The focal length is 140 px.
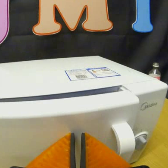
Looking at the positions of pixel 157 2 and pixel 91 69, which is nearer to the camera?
pixel 91 69

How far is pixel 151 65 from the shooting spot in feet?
2.154

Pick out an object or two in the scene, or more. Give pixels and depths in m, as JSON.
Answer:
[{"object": "round knob", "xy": [141, 139], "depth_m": 0.190}, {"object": "white microwave", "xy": [26, 79], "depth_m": 0.191}]

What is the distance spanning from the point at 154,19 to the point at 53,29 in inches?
20.61

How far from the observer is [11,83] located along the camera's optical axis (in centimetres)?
17.6

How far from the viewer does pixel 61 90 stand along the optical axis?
0.158m

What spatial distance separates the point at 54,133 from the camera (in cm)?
13.4

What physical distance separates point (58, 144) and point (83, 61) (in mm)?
232

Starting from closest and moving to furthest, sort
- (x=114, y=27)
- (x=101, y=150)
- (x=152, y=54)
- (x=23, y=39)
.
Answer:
(x=101, y=150) → (x=23, y=39) → (x=114, y=27) → (x=152, y=54)

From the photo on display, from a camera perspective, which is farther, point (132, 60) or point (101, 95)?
point (132, 60)

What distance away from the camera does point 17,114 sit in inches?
4.63

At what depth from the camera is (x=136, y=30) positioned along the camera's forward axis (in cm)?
56.9

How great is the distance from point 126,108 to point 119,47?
1.617 ft

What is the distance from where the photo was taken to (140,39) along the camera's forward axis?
0.597 meters

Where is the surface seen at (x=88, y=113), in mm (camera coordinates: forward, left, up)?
(134, -5, -34)

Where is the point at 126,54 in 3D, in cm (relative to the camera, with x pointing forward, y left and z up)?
(60.0, -19.7, 15.4)

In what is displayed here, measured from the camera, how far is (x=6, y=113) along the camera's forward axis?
115 mm

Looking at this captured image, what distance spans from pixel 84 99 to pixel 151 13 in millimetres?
692
